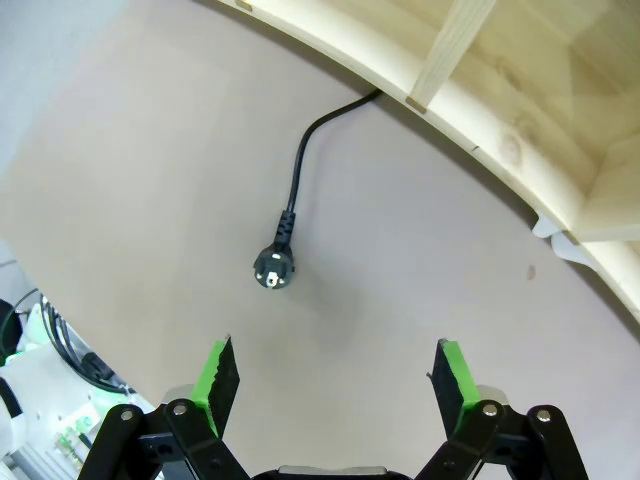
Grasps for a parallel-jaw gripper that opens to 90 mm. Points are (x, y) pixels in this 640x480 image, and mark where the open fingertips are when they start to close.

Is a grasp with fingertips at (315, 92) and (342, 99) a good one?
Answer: No

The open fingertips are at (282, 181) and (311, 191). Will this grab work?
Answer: Yes

